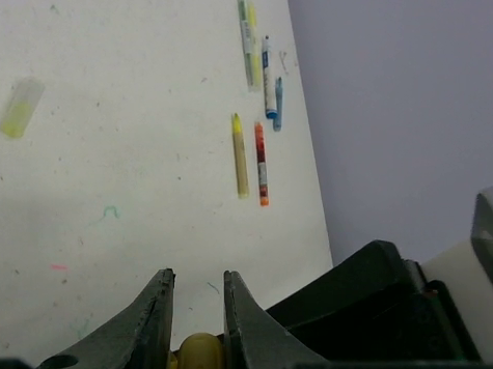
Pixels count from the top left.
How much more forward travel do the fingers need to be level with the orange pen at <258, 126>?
approx. 0.378 m
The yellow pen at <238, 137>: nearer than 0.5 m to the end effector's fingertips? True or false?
true
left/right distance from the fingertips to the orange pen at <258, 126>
0.054 m right
